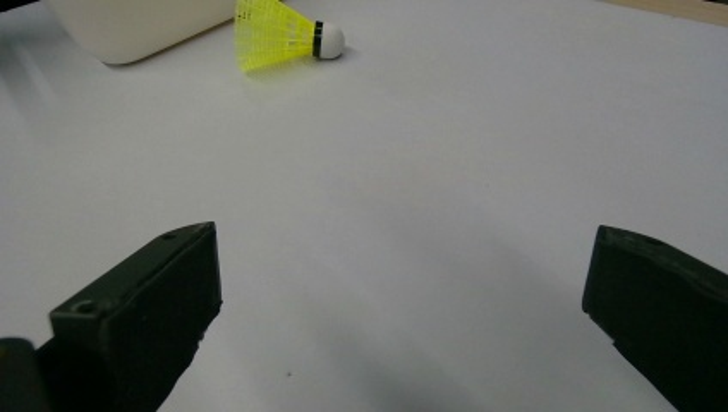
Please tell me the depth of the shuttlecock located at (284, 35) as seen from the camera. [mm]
about 289 mm

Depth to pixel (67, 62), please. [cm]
about 36.0 cm

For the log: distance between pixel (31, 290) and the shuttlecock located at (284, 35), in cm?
about 22.9 cm

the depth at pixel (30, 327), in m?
about 0.176 m

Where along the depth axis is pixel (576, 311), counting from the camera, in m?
about 0.147 m

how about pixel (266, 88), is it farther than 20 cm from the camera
yes

